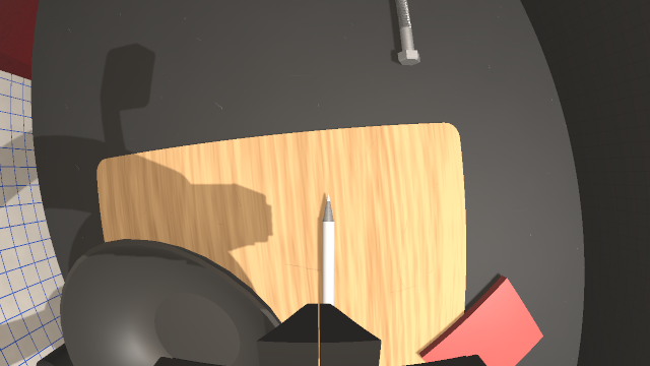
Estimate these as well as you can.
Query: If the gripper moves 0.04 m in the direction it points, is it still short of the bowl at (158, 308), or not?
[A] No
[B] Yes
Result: [B] Yes
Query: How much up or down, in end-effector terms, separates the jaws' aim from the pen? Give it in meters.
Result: up: 0.005 m
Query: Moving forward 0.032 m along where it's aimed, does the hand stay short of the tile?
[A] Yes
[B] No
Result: [A] Yes
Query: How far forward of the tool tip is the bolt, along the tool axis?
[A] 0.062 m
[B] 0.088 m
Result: [B] 0.088 m
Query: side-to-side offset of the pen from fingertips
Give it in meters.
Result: right: 0.007 m
